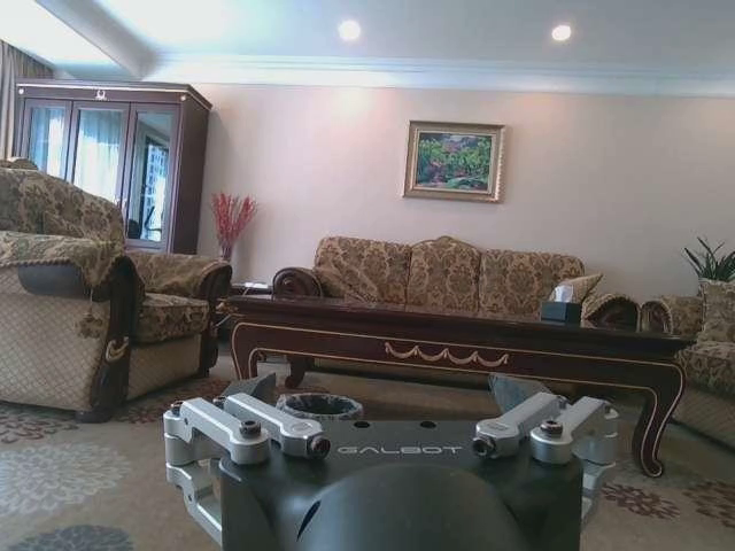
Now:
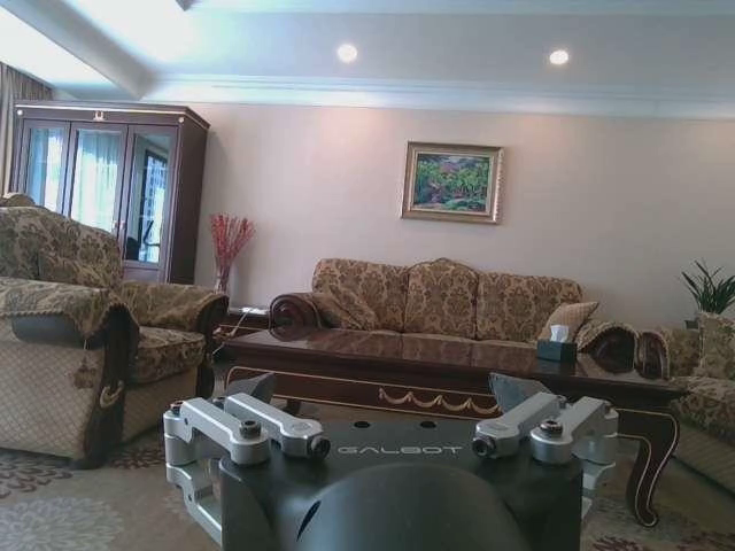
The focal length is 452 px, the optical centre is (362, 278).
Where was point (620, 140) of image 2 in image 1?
[622, 118]
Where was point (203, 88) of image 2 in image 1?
[205, 69]
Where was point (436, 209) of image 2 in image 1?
[439, 188]
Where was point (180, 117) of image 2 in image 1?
[182, 95]
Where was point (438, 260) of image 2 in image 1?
[440, 237]
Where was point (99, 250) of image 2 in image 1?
[102, 218]
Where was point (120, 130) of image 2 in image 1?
[121, 108]
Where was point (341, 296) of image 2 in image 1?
[344, 271]
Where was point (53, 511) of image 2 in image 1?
[60, 454]
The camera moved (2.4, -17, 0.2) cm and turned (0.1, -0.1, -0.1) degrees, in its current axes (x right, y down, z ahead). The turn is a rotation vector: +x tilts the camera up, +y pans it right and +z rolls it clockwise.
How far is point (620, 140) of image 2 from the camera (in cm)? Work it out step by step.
Same point in image 1: (622, 118)
Lens distortion: small
With the camera's turn undone = (622, 118) rotated by (-0.1, 0.1, 0.1) degrees = (623, 119)
Parallax in y = 119 - 140 = -21 px
Pixels from centre = 119 - 278 = -159 px
Depth = (focal length * move down - pixels from centre * move ahead) / parallax = (452 * (-17) - (-159) * 0.2) / (-21) = (-7684 - (-31.8)) / (-21) = -7652.2 / (-21) = 364.4 cm
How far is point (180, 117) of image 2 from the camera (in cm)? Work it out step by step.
Same point in image 1: (182, 95)
Lens distortion: small
With the camera's turn undone = (182, 95) rotated by (-0.1, 0.1, 0.1) degrees = (183, 96)
Parallax in y = 96 - 117 = -21 px
Pixels from centre = 96 - 278 = -182 px
Depth = (focal length * move down - pixels from centre * move ahead) / parallax = (452 * (-17) - (-182) * 0.2) / (-21) = (-7684 - (-36.4)) / (-21) = -7647.6 / (-21) = 364.2 cm
